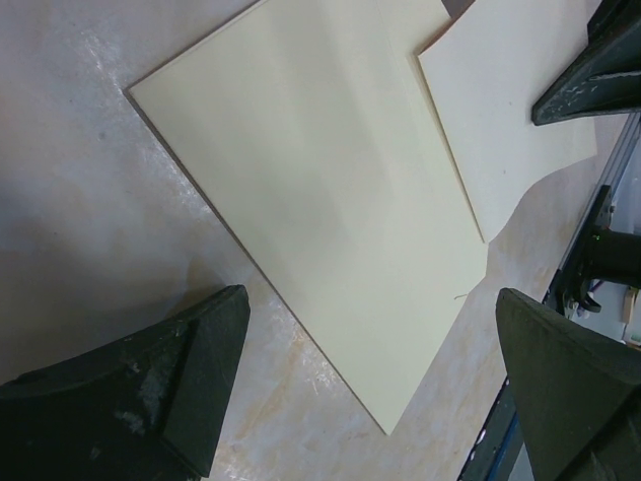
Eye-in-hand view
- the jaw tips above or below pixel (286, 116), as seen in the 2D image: below
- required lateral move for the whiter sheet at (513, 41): right
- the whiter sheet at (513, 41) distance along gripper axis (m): 0.157
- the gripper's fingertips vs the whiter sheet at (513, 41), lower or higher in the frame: lower
